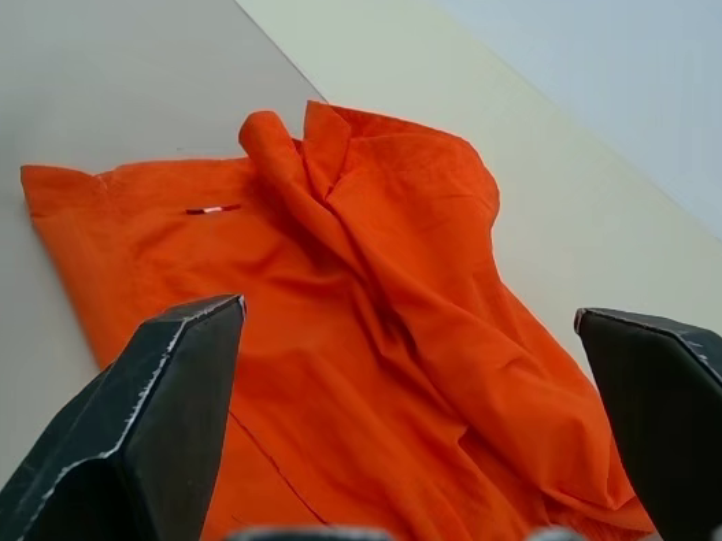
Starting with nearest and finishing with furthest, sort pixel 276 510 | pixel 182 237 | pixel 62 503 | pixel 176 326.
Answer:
pixel 62 503, pixel 176 326, pixel 276 510, pixel 182 237

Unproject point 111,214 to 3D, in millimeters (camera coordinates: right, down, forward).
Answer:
(-134, -30, 295)

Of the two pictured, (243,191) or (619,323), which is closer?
(619,323)

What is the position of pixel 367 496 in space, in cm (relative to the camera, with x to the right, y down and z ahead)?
(0.3, 9.8, 23.1)

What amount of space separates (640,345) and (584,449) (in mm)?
201

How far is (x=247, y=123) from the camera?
0.33 meters

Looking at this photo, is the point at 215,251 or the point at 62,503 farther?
the point at 215,251

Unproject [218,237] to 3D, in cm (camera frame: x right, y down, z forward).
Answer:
(-8.3, -1.9, 32.0)

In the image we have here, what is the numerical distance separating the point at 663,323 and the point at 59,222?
0.28 m

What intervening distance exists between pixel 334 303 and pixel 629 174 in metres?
0.52

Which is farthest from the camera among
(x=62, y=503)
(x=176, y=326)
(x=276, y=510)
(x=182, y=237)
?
(x=182, y=237)

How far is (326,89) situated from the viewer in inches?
20.18

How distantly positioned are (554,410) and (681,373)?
0.686 feet

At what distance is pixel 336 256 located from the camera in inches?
12.60

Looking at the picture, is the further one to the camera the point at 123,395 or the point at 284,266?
the point at 284,266

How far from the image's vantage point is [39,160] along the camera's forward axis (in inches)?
12.47

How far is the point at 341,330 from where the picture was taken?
11.85 inches

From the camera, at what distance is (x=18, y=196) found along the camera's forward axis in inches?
11.49

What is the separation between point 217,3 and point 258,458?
0.51 m

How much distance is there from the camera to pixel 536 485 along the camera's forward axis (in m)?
0.26

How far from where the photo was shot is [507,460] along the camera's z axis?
0.26 meters

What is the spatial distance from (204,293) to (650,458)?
241mm

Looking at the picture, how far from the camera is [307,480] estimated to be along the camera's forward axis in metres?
0.23
